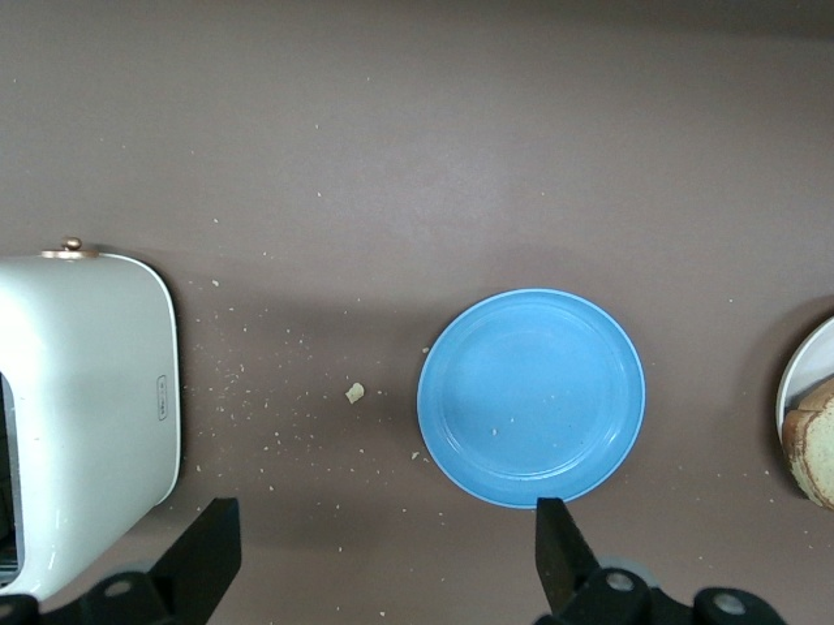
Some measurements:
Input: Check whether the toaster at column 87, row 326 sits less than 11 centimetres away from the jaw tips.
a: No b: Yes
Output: a
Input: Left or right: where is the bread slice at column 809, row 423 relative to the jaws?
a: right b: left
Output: a
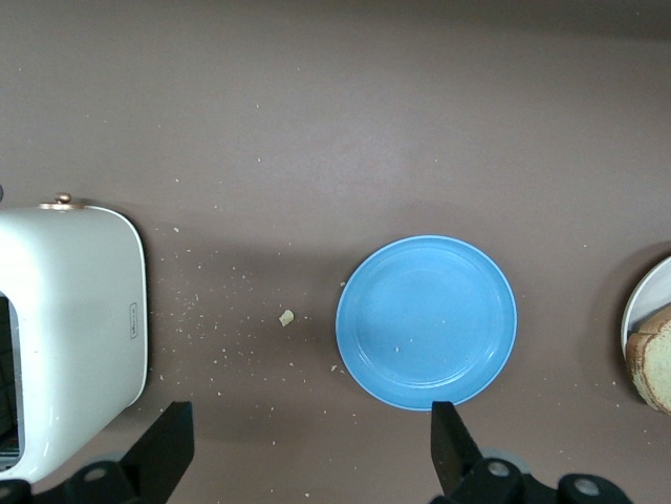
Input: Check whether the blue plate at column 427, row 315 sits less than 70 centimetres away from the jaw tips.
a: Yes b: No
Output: a
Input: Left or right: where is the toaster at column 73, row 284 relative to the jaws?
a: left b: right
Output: a
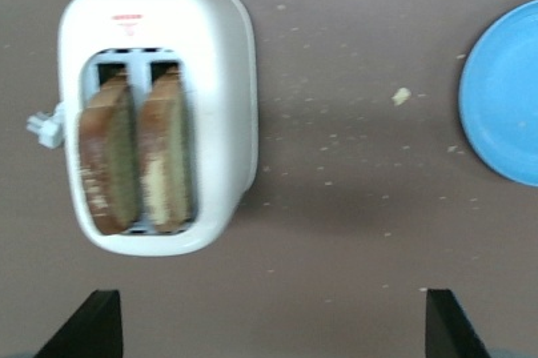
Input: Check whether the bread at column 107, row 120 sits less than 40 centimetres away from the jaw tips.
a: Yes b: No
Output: a
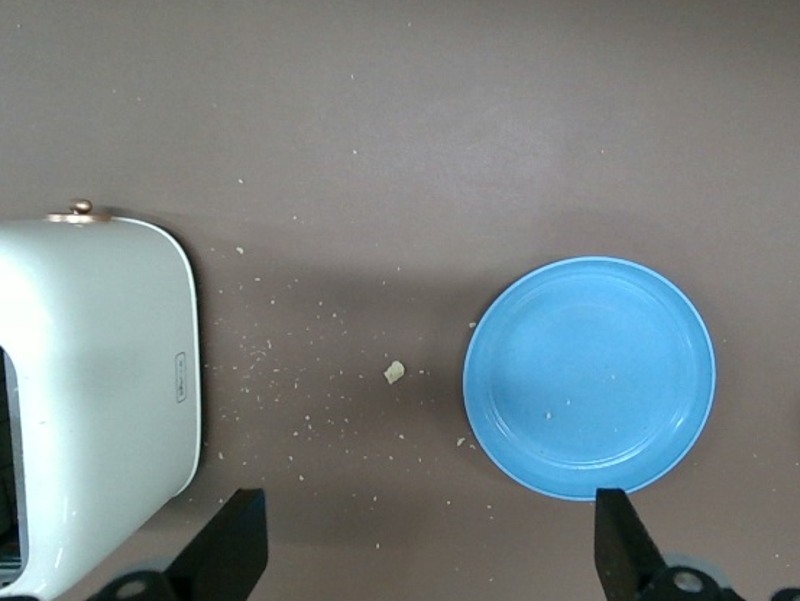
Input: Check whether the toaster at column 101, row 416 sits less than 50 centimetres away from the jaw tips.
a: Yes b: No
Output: a
